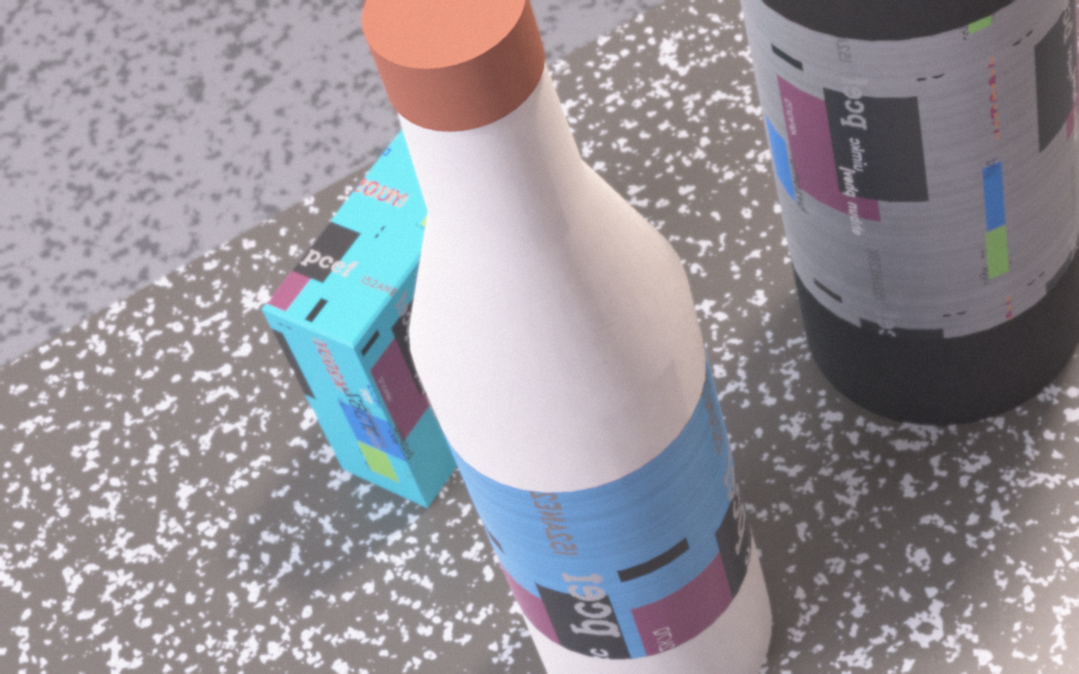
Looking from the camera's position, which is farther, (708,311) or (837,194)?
(708,311)

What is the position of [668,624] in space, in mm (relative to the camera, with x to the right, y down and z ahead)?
(30, 67, 532)

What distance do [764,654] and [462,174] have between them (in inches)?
7.99

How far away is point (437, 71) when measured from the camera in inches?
15.74

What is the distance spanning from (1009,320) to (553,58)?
1427mm

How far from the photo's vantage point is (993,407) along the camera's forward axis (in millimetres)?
603

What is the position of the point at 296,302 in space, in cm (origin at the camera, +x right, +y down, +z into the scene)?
(-6.1, -0.9, 57.7)

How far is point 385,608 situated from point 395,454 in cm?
4.1

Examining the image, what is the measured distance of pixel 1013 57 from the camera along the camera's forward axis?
0.503 m

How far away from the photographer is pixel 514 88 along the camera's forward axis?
1.344 feet

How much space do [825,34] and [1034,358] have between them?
13.9 centimetres

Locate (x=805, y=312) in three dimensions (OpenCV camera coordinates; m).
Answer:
(0.071, -0.007, 0.611)

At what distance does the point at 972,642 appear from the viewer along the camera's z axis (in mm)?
570

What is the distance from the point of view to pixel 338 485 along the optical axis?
0.637 metres

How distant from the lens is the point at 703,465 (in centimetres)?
50.1

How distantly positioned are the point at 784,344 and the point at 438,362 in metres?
0.188

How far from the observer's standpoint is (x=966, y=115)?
20.08 inches

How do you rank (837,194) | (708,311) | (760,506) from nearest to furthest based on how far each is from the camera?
(837,194) < (760,506) < (708,311)

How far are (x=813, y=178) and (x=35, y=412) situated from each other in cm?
25.8

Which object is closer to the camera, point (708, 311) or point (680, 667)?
point (680, 667)

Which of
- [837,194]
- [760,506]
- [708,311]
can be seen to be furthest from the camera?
[708,311]

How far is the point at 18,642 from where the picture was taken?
628 mm

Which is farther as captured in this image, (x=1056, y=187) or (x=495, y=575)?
(x=495, y=575)
